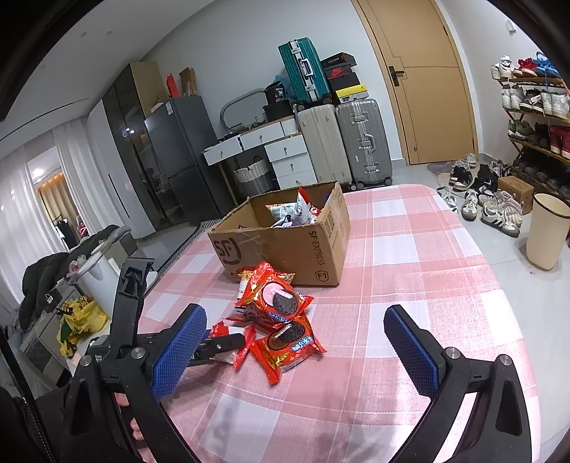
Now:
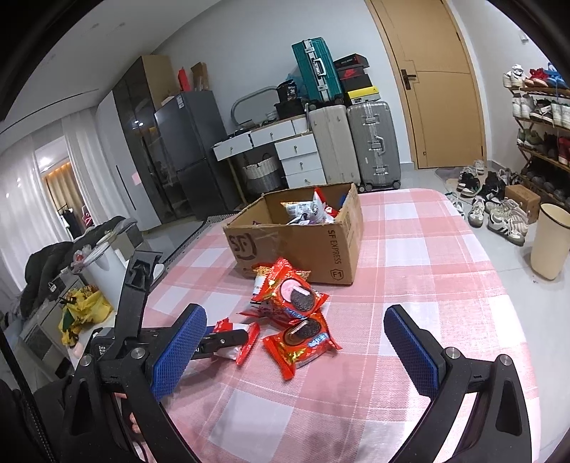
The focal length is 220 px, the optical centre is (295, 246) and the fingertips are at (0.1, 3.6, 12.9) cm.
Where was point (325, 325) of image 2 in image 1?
[309, 328]
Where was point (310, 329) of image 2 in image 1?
[293, 332]
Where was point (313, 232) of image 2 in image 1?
[295, 234]
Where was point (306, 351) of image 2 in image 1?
[290, 355]
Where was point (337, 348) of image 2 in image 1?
[321, 351]
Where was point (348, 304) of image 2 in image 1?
[334, 306]
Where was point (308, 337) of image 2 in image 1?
[292, 341]
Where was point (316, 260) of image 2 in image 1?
[300, 262]
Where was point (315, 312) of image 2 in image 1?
[300, 315]
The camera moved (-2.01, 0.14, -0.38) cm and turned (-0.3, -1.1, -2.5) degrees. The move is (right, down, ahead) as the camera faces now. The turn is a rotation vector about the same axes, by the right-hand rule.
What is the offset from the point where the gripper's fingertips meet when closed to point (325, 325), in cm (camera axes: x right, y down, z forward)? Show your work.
Match in image 1: (309, 328)
Lens distortion: too large to triangulate
Estimated depth ≈ 26.6 cm
Right of the camera ≈ 3.9 cm
Down from the camera ≈ 10.1 cm
From the fingertips = (right, down, depth) - fingertips = (3.9, 10.1, 26.6) - (0.1, 3.6, 12.9) = (3.8, 6.5, 13.7) cm
If I closed now, would that point be between the fingertips? no
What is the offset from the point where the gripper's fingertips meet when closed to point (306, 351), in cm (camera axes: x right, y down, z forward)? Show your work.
Match in image 1: (290, 355)
Lens distortion: too large to triangulate
Estimated depth ≈ 23.8 cm
Right of the camera ≈ 1.4 cm
Down from the camera ≈ 12.4 cm
From the fingertips = (right, down, depth) - fingertips = (1.4, 12.4, 23.8) - (0.1, 3.6, 12.9) = (1.3, 8.8, 10.9) cm
If I closed now, would that point be between the fingertips? no
